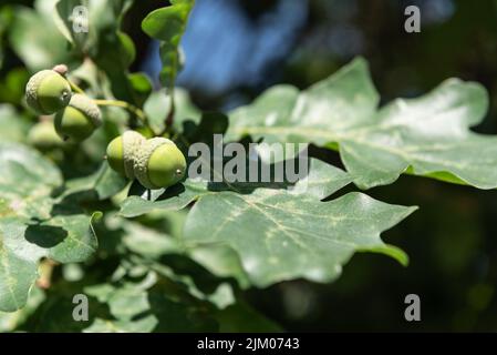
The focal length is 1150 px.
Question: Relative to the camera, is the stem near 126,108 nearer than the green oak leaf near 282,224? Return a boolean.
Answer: False

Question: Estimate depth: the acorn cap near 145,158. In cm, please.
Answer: 35.7

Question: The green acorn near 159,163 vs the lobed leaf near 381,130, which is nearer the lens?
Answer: green acorn

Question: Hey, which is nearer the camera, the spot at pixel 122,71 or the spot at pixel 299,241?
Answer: spot at pixel 299,241

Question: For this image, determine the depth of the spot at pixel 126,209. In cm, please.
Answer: 34.7

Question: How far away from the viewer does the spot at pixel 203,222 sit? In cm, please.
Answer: 33.5

